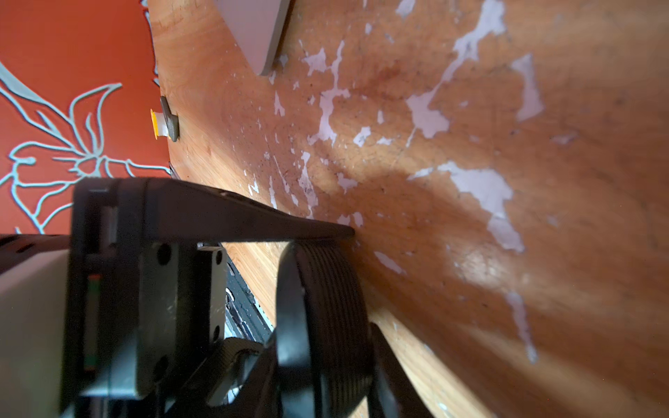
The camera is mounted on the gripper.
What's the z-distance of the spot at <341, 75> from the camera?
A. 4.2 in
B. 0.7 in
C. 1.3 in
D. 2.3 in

A.

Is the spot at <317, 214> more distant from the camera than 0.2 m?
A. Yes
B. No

B.

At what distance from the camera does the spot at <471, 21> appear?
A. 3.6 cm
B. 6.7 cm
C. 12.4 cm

B.

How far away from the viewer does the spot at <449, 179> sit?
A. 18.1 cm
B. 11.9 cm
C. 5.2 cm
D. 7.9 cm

D.

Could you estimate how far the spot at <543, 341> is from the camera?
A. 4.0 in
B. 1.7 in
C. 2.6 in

C.

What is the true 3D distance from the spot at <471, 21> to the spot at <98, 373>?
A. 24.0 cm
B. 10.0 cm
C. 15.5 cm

C.

